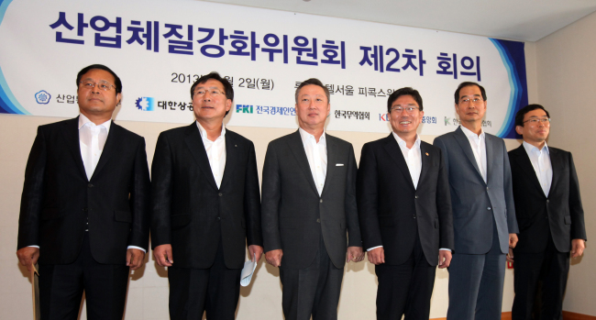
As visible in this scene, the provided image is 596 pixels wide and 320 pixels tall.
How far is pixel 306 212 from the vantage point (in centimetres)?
250

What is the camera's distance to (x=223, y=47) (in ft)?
13.5

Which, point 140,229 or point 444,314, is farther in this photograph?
point 444,314

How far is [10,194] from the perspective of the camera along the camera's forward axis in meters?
3.53

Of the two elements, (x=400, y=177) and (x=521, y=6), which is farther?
(x=521, y=6)

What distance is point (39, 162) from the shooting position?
7.63 feet

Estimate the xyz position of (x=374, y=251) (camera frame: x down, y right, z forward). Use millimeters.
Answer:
(537, 449, 2533)

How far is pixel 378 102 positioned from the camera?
447cm

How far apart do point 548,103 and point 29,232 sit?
5196 millimetres

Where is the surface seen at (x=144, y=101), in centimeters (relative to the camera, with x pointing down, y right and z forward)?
(-52, -137, 385)

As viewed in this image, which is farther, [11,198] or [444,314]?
[444,314]

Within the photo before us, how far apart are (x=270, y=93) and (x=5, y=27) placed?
2271mm

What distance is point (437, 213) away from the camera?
9.05 ft

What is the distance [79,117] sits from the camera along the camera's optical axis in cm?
254

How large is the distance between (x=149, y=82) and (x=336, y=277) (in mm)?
2478

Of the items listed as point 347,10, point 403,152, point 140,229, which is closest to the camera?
point 140,229

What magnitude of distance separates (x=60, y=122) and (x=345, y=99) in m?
2.68

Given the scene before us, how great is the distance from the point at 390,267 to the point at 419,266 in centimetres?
17

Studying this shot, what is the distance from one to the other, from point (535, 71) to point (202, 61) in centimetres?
391

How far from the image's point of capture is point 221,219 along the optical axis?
7.83ft

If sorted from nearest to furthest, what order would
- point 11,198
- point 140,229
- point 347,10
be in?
1. point 140,229
2. point 11,198
3. point 347,10

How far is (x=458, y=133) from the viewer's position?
316cm

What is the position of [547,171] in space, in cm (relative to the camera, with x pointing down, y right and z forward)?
(10, 202, 349)
